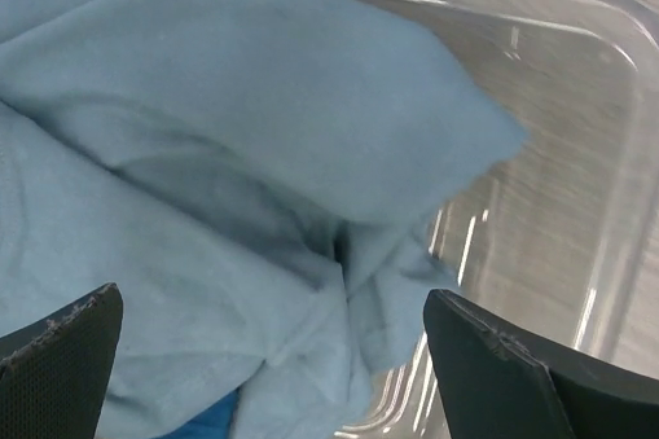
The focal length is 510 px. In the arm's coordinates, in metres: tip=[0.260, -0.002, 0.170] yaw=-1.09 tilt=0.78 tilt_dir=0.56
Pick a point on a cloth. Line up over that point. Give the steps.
Cloth: pixel (193, 122)
Going straight down, the gripper lands at: (293, 258)
Error right in the image ≈ -0.038 m
Error up in the image ≈ 0.059 m
Image right, in the arm's axes = (cos(yaw), sin(yaw)) = (cos(-1.09), sin(-1.09)) = (0.462, -0.887)
Image up, in the arm's axes = (-sin(yaw), cos(yaw)) = (0.887, 0.462)
Move = error right * image right + error up * image up = -0.038 * (0.462, -0.887) + 0.059 * (0.887, 0.462) = (0.035, 0.061) m
Goal = tip + move = (0.260, -0.002) + (0.035, 0.061) = (0.295, 0.059) m
Length of the move = sqrt(0.035^2 + 0.061^2) = 0.070 m
Lined up to begin with (within 0.02 m)? 0.070 >= 0.02, so no
